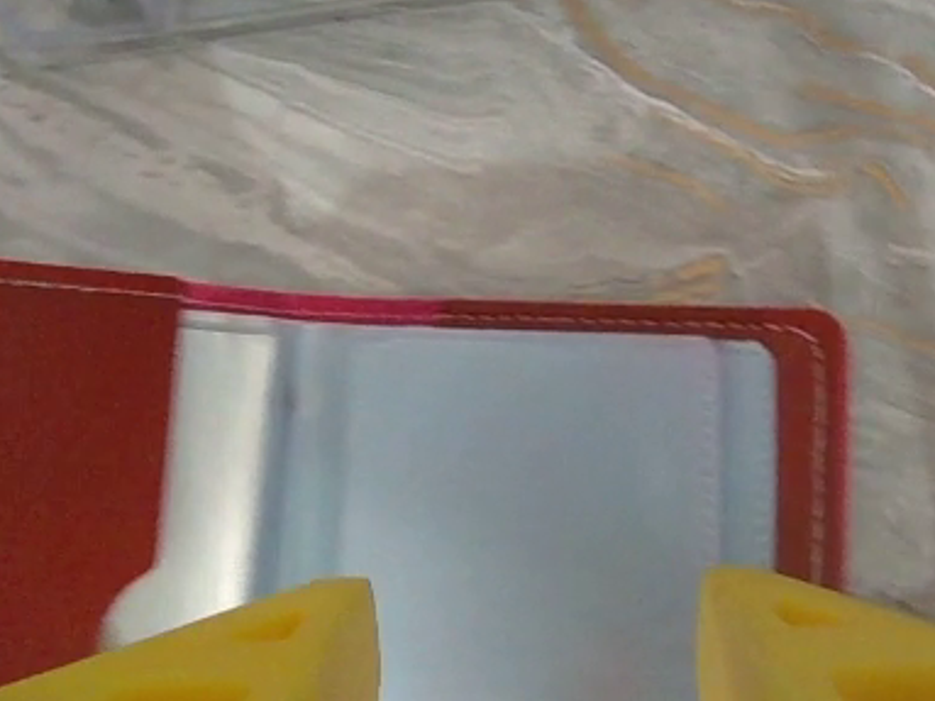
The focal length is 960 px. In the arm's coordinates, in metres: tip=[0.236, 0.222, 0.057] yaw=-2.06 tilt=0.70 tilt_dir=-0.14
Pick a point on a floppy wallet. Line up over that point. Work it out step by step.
Floppy wallet: pixel (533, 538)
Going straight down, the gripper lands at: (623, 569)
Gap right in the picture ≈ -0.012 m
Gap up in the picture ≈ 0.004 m
Picture right, in the arm's axes = (cos(yaw), sin(yaw)) = (cos(-2.06), sin(-2.06)) = (-0.470, -0.883)
Picture up, in the arm's axes = (-sin(yaw), cos(yaw)) = (0.883, -0.470)
Move = gap right × picture right + gap up × picture up = -0.012 × (-0.470, -0.883) + 0.004 × (0.883, -0.470) = (0.009, 0.009) m
Goal = tip + move = (0.236, 0.222) + (0.009, 0.009) = (0.245, 0.231) m
Distance to move = √(0.009² + 0.009²) = 0.013 m
Already lined up (within 0.02 m)? 0.013 < 0.02, so yes
